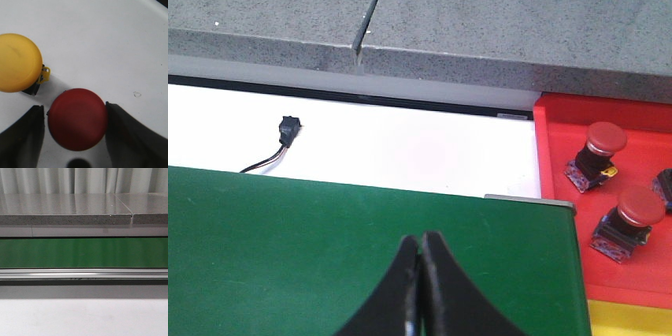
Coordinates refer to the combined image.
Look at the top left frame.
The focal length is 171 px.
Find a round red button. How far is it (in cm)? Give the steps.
Pixel: (77, 119)
Endpoints: (73, 88), (81, 150)
Span in pixels = sqrt((81 - 73)^2 + (150 - 88)^2) = 63 px
Actual span: about 3.8 cm
Distance = focal length * actual span / span in pixels = 171 * 3.8 / 63 = 10.3 cm
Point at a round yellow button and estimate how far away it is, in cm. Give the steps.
Pixel: (10, 62)
Endpoints: (11, 92), (18, 34)
Span in pixels = sqrt((18 - 11)^2 + (92 - 34)^2) = 58 px
Actual span: about 3.7 cm
Distance = focal length * actual span / span in pixels = 171 * 3.7 / 58 = 10.9 cm
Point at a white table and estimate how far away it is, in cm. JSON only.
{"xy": [108, 42], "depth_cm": 20.1}
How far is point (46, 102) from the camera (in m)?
0.179
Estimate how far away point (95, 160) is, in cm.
17.7
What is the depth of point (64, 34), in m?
0.194
